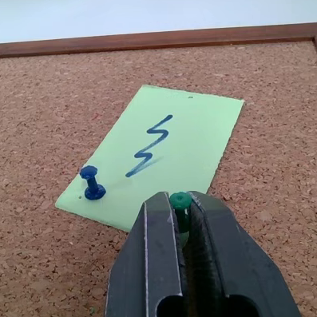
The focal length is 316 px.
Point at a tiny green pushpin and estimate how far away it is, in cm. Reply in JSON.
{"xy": [180, 202], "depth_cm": 9.6}
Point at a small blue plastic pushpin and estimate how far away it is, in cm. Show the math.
Pixel: (92, 182)
Opposite edges: (88, 165), (96, 199)
Size in the image = √((96 − 88)² + (199 − 165)²) = 35 px
Actual size ≈ 1.3 cm
Distance = focal length × actual size / size in the image = 316 × 1.3 / 35 = 11.7 cm
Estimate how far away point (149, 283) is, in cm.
6.2
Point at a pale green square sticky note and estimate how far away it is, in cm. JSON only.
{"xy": [157, 157], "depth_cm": 13.1}
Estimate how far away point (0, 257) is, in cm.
11.0
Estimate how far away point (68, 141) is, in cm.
14.6
